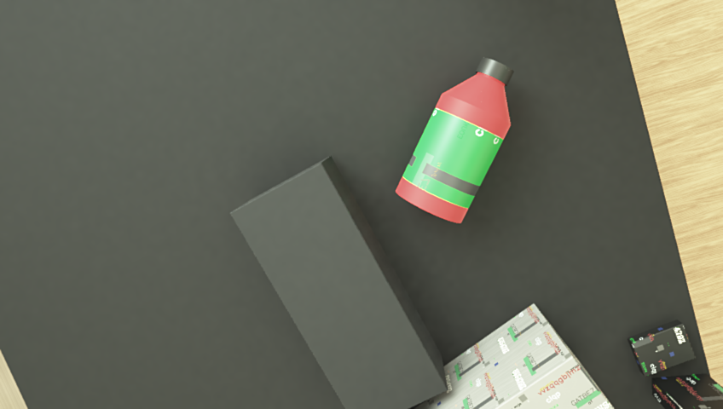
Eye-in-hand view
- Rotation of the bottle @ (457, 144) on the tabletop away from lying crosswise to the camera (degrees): 65 degrees
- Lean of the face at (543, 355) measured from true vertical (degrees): 0 degrees
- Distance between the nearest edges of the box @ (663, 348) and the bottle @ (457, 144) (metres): 0.214 metres
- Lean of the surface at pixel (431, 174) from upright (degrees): 65 degrees
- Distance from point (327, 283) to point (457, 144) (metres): 0.163 metres
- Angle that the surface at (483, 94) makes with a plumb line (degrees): 53 degrees
